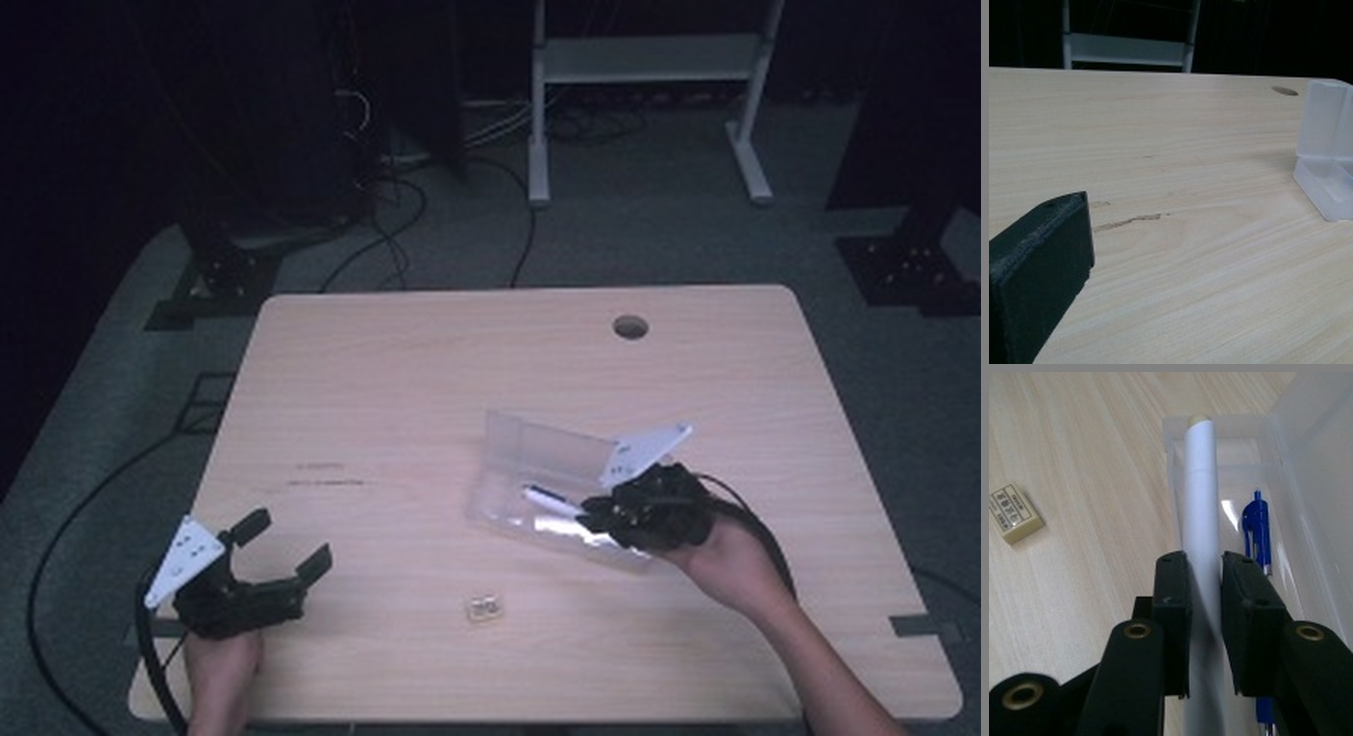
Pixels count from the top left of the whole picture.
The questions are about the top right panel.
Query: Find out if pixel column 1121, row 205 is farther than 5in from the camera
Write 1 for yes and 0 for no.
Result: 1
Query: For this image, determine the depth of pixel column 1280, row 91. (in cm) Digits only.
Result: 55.0
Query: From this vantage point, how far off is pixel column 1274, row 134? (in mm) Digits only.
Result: 391
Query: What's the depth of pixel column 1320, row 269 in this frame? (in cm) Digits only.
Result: 20.9
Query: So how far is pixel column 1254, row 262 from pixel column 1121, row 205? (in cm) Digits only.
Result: 10.4
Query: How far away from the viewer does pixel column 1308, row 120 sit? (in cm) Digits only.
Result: 29.2
